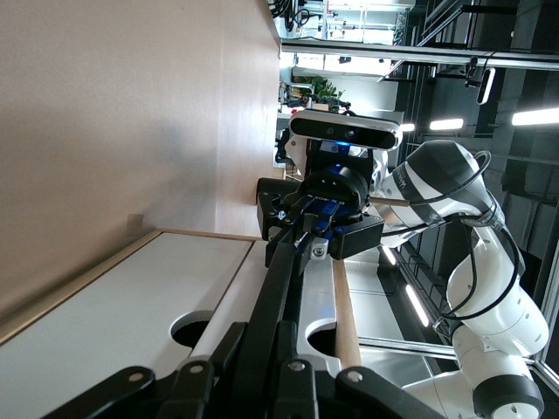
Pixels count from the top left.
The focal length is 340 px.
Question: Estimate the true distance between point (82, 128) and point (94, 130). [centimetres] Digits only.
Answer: 1.4

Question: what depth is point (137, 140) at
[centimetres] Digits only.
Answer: 32.4

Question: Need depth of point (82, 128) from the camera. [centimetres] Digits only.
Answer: 24.7

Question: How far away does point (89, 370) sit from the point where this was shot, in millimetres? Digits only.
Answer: 172

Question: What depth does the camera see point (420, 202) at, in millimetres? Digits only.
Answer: 449

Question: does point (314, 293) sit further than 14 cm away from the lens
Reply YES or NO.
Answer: YES.

